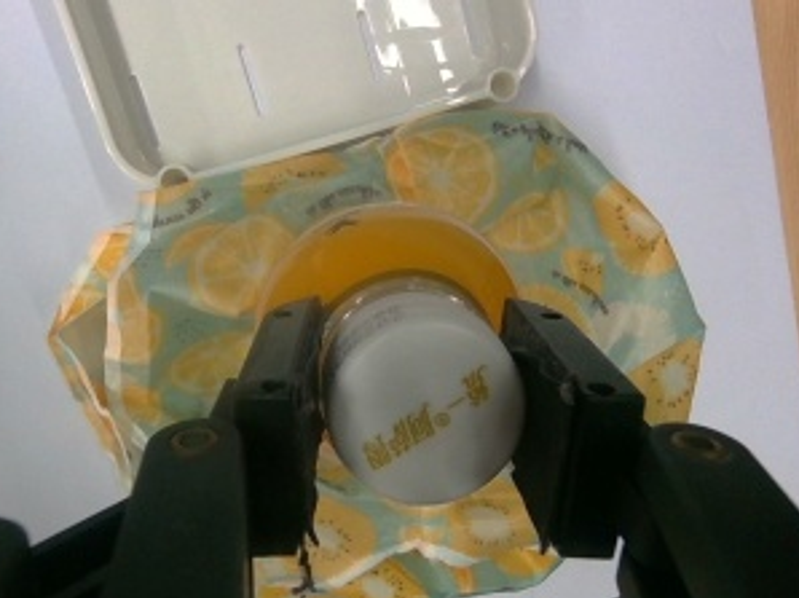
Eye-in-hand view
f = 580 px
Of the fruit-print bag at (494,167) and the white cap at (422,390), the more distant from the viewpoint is the fruit-print bag.
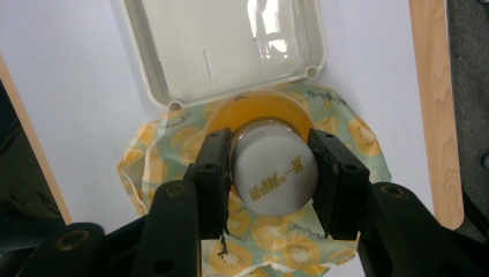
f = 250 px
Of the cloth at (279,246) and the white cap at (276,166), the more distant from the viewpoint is the cloth.
